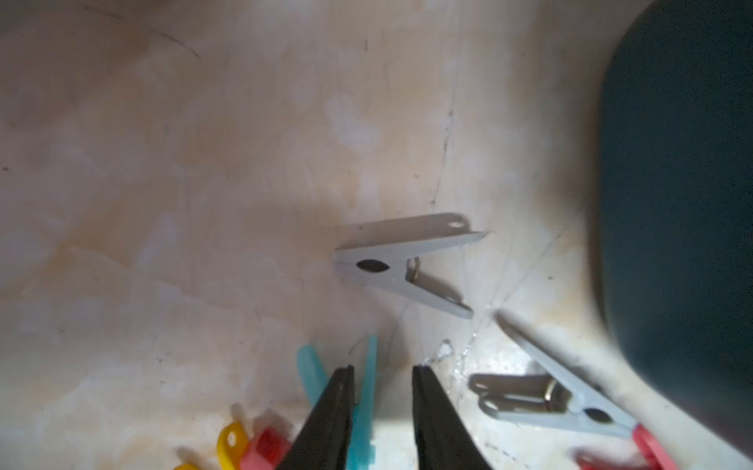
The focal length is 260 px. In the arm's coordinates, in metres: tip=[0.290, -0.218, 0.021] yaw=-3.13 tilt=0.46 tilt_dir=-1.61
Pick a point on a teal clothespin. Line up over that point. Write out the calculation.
Teal clothespin: pixel (362, 406)
Spot straight below the gripper: (379, 364)
Gap right in the picture ~ -0.006 m
Gap up in the picture ~ -0.014 m
Picture right, in the arm's axes = (cos(yaw), sin(yaw)) = (cos(-3.13), sin(-3.13)) = (-1.000, -0.012)
Picture up, in the arm's axes = (-sin(yaw), cos(yaw)) = (0.012, -1.000)
Move = gap right * picture right + gap up * picture up = -0.006 * (-1.000, -0.012) + (-0.014) * (0.012, -1.000) = (0.006, 0.014) m
Target = tip + move = (0.290, -0.218) + (0.006, 0.014) = (0.296, -0.204) m
Distance to move = sqrt(0.006**2 + 0.014**2) = 0.015 m
Lined up before moving (within 0.02 m)? 0.015 < 0.02, so yes
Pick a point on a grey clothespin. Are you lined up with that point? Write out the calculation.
Grey clothespin: pixel (403, 265)
Spot straight below the gripper: (379, 364)
Gap right in the picture ~ 0.009 m
Gap up in the picture ~ 0.039 m
Picture right, in the arm's axes = (cos(yaw), sin(yaw)) = (cos(-3.13), sin(-3.13)) = (-1.000, -0.012)
Picture up, in the arm's axes = (-sin(yaw), cos(yaw)) = (0.012, -1.000)
Move = gap right * picture right + gap up * picture up = 0.009 * (-1.000, -0.012) + 0.039 * (0.012, -1.000) = (-0.009, -0.039) m
Target = tip + move = (0.290, -0.218) + (-0.009, -0.039) = (0.281, -0.257) m
Distance to move = sqrt((-0.009)**2 + (-0.039)**2) = 0.040 m
Lined up (within 0.02 m)? 0.040 >= 0.02, so no
